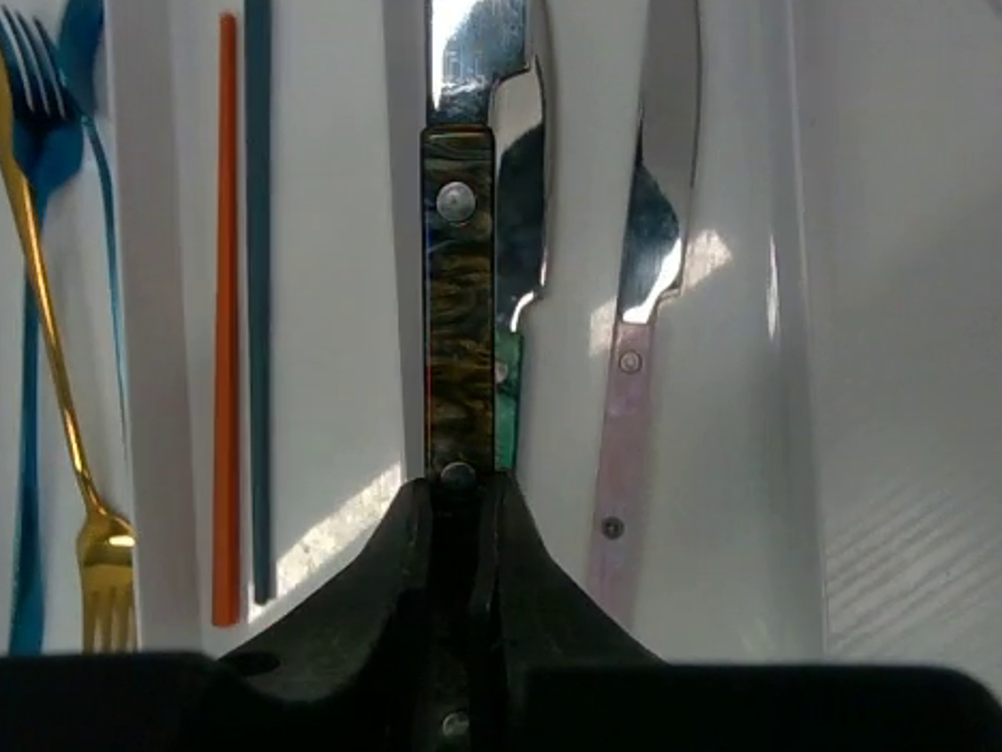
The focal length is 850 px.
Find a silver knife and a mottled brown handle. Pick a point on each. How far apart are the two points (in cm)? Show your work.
Silver knife: pixel (671, 82), depth ~ 23.6 cm
Mottled brown handle: pixel (457, 153), depth ~ 12.5 cm
Offset in the image plane ~ 7.5 cm
Depth offset = 23.6 - 12.5 = 11.1 cm
Distance = sqrt(offset in the image plane**2 + depth offset**2) = sqrt(7.5**2 + 11.1**2) = 13.4 cm
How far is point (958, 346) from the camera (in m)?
0.22
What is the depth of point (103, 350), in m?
0.27
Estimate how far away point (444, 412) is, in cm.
13.1
